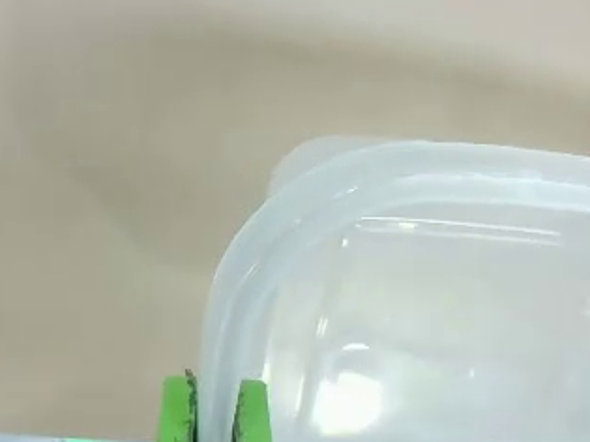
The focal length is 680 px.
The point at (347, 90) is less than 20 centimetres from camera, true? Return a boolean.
false
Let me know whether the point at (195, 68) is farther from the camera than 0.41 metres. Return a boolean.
false
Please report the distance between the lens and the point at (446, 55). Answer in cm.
30.5
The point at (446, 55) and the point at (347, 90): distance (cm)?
5.0
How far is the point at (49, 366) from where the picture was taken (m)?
0.333
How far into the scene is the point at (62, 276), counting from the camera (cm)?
31.4
